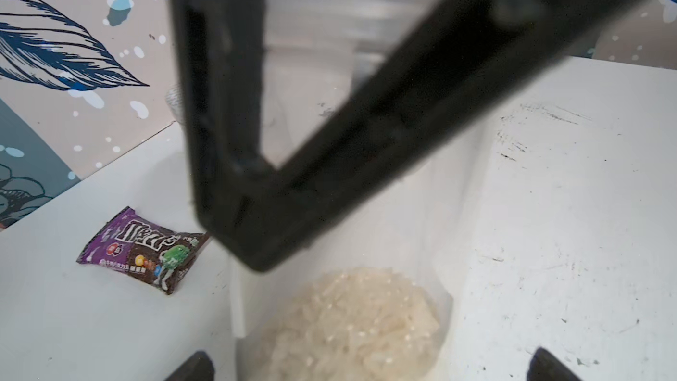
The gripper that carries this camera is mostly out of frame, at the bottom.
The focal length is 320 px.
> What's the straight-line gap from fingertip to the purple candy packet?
0.266 metres
